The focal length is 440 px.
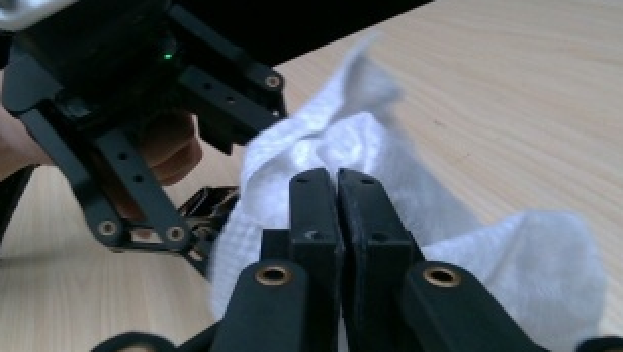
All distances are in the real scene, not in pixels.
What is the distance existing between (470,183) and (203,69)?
0.590ft

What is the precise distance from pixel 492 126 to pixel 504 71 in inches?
3.31

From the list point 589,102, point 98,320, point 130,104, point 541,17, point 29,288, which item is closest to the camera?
point 130,104

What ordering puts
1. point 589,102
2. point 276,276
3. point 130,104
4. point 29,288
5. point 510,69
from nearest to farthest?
point 276,276 < point 130,104 < point 29,288 < point 589,102 < point 510,69

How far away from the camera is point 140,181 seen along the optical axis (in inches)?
5.90

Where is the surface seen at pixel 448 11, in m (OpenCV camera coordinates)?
(0.157, -0.190, 0.513)

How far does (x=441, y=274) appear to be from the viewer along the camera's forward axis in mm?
71

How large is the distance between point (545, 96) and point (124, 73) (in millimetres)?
300

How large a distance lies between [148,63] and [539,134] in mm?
255

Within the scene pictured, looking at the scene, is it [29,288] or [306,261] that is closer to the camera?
[306,261]

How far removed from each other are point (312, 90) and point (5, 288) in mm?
301

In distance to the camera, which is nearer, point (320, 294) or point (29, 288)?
point (320, 294)

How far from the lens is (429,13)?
1.715 ft

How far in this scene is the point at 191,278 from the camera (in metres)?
0.27

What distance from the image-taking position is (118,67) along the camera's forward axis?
0.16 m

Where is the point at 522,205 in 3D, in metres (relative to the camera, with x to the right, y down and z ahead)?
(0.119, 0.017, 0.255)

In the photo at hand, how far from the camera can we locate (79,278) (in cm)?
28.7

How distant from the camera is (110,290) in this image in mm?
272

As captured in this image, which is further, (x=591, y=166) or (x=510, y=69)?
(x=510, y=69)

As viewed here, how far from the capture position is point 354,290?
0.252ft

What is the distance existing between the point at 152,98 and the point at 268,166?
0.234ft

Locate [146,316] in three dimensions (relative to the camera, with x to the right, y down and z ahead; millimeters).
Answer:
(-95, 81, 249)

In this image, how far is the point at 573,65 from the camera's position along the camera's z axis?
359mm
